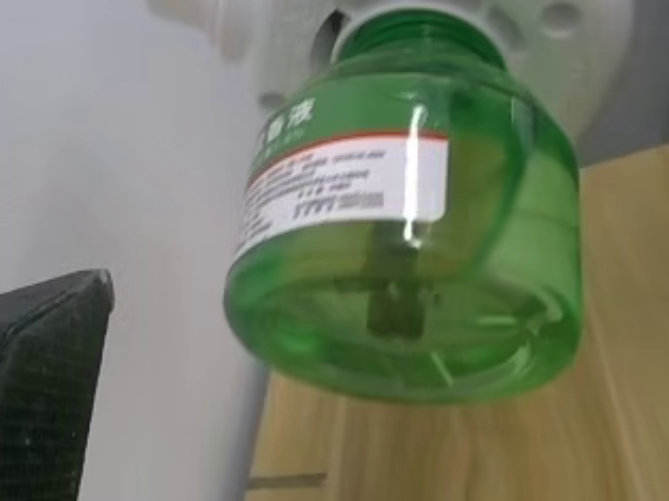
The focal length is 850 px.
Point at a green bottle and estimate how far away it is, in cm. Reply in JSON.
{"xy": [405, 269], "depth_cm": 9.2}
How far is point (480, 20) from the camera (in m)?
0.113
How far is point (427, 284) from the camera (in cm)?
9.3
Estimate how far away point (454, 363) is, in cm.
10.7
